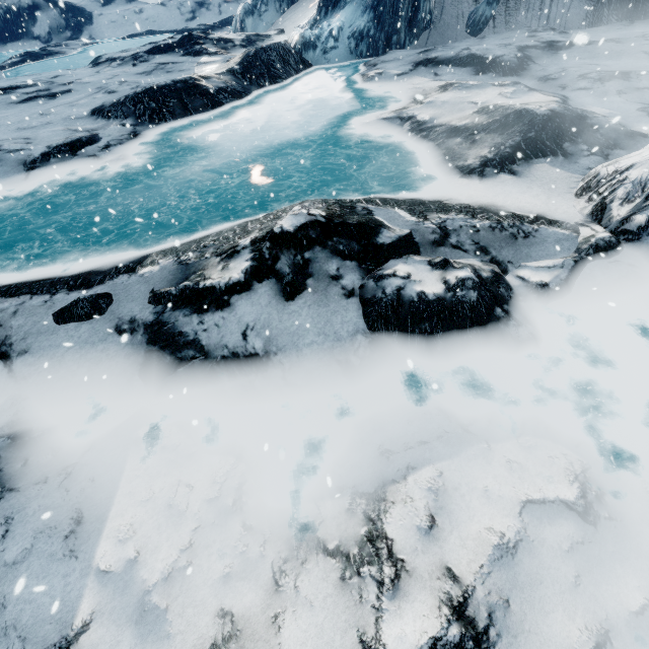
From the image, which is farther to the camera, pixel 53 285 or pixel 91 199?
pixel 91 199

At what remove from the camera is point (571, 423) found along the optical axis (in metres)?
3.62

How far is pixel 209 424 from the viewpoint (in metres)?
3.95

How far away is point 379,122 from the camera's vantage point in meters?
10.4

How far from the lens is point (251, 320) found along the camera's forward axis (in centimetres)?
443

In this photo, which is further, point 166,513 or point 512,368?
point 512,368

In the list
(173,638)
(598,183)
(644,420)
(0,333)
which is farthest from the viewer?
(598,183)

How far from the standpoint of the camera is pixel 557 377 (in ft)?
13.3

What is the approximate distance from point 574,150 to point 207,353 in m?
8.81

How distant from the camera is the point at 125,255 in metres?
6.54

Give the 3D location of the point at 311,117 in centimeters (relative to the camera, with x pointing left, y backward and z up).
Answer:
(49, -1248, 797)

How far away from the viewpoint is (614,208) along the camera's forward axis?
217 inches

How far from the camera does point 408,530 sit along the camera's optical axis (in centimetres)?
279

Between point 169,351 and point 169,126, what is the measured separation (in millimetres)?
11680

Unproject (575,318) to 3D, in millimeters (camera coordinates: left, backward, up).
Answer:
(-3520, -4551, 78)

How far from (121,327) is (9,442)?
1.80 m

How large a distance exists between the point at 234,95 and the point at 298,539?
16550mm

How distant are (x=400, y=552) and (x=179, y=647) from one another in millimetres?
1814

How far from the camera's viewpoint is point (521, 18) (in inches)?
657

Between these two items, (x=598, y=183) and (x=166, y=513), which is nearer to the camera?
(x=166, y=513)

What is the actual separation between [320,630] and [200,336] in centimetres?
337

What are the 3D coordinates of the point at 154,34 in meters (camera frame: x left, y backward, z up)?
(20.43, -39.03, 34.82)

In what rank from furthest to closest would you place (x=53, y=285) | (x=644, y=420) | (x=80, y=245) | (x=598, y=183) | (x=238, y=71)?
1. (x=238, y=71)
2. (x=80, y=245)
3. (x=598, y=183)
4. (x=53, y=285)
5. (x=644, y=420)
